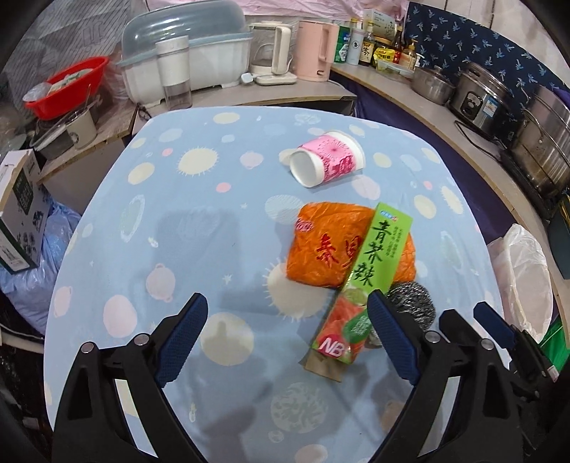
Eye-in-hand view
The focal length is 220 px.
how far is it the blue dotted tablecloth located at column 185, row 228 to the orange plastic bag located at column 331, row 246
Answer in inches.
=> 6.4 inches
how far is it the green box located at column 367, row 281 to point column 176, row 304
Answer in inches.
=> 6.9 inches
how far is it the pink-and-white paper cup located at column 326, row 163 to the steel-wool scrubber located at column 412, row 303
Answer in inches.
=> 7.1 inches
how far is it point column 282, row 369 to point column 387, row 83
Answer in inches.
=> 35.3 inches
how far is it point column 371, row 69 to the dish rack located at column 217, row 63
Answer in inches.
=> 27.5 inches
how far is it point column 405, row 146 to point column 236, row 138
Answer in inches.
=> 13.3 inches
